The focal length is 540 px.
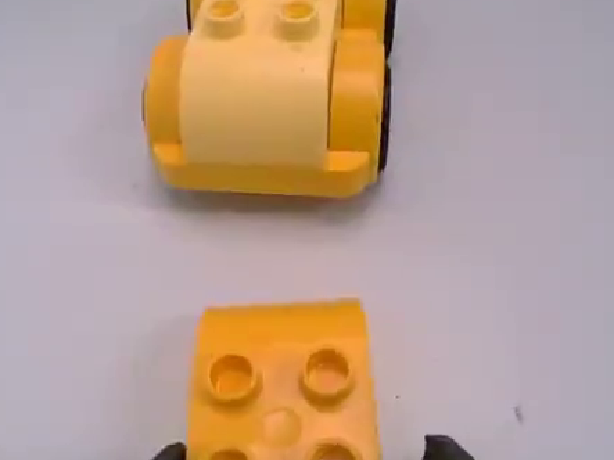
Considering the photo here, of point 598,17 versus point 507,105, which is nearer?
point 507,105

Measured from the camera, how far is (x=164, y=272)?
132 millimetres

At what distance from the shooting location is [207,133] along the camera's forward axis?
0.396 feet

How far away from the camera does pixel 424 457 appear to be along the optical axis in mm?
93

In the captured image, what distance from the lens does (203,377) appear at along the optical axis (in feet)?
0.277

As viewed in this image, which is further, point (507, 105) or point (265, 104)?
point (507, 105)

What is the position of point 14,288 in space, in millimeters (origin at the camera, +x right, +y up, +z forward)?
(-71, -14, 131)

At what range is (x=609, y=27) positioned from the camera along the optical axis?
0.184 metres

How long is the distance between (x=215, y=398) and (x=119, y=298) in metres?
0.056

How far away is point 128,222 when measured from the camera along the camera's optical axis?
0.142m

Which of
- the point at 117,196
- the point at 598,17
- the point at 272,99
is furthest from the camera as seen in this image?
the point at 598,17

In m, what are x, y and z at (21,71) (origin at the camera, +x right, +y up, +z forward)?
(-0.095, 0.052, 0.182)

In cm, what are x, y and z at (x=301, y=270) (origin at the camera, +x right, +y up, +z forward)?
(-0.1, -1.0, 13.1)

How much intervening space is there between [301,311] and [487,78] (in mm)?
113

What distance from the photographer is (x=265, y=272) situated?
5.15 inches

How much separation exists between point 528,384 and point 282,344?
57mm

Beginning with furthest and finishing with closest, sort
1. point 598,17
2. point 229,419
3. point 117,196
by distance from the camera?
point 598,17
point 117,196
point 229,419

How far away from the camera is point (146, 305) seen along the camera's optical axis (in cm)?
12.6

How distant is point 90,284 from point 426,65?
0.120 meters

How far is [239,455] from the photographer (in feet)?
0.254

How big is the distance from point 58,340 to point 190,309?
0.100ft

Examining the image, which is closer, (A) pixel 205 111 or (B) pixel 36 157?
(A) pixel 205 111
